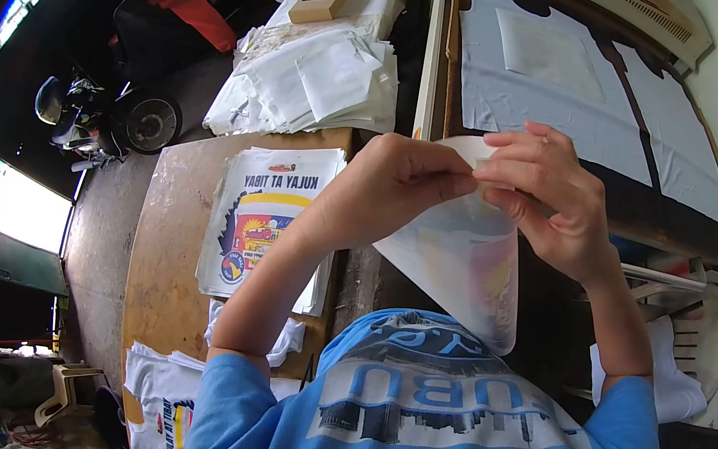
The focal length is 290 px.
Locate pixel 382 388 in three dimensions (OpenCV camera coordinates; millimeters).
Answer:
(18, 141, 224)

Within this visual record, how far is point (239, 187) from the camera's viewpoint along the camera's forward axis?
758 millimetres

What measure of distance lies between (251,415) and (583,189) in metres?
0.28

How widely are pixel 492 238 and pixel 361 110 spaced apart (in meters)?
0.66

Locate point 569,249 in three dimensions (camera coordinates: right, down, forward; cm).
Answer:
(14.5, 1.4, 16.3)

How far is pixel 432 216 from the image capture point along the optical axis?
234 millimetres

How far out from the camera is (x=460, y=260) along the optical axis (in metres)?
0.26

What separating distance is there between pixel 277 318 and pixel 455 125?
48.8 cm

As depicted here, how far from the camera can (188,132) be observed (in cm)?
211.9

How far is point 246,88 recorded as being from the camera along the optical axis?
900mm

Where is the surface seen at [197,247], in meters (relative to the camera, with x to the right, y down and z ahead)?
(-0.469, 0.057, 0.754)

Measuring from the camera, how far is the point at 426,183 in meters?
0.20

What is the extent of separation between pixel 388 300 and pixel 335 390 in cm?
110.1

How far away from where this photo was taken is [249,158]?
2.570ft

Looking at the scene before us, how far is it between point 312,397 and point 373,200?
175 mm

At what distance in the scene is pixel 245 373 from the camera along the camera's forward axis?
0.779 ft

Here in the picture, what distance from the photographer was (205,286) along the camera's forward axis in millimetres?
677

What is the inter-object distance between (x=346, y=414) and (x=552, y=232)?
20.7 cm
